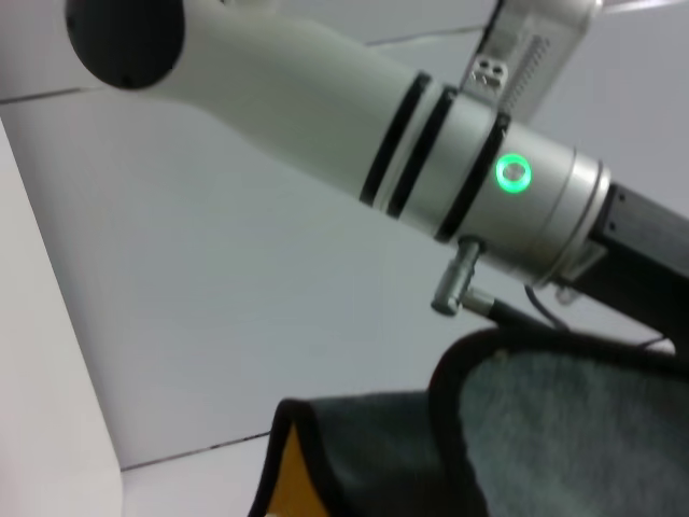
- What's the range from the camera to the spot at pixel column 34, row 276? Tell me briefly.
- From the lens, the spot at pixel column 34, row 276 is about 56.8 centimeters away.
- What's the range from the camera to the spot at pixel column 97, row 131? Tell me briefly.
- From the lens, the spot at pixel column 97, row 131 is about 59.2 centimeters away.
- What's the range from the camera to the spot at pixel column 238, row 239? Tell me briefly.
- From the lens, the spot at pixel column 238, row 239 is about 66.1 centimeters away.
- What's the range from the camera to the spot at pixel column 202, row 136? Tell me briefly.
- From the lens, the spot at pixel column 202, row 136 is about 61.1 centimeters away.
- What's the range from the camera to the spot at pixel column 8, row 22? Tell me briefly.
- From the lens, the spot at pixel column 8, row 22 is about 52.9 centimeters away.
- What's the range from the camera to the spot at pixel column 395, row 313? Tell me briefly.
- From the lens, the spot at pixel column 395, row 313 is about 73.0 centimeters away.
